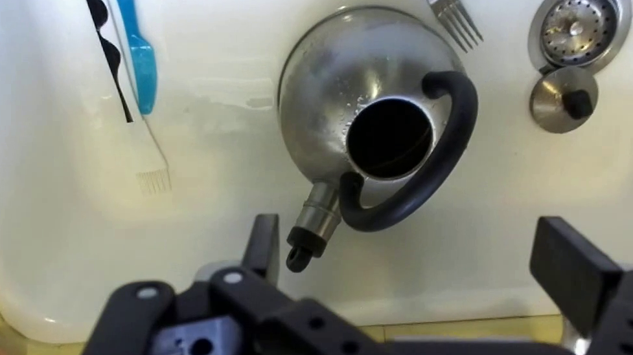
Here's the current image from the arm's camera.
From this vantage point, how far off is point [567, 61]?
21 inches

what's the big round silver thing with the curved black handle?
It's a metal kettle or teapot with its top open.

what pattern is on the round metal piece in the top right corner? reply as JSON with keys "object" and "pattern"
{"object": "drain strainer", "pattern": "small round holes"}

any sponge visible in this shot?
No, no sponge.

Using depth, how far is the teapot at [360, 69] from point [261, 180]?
8 inches

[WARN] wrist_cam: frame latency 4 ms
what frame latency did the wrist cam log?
The wrist cam logged a frame latency of 4 ms.

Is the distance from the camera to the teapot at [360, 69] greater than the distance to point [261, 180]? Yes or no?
no

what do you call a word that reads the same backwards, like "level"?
A palindrome.

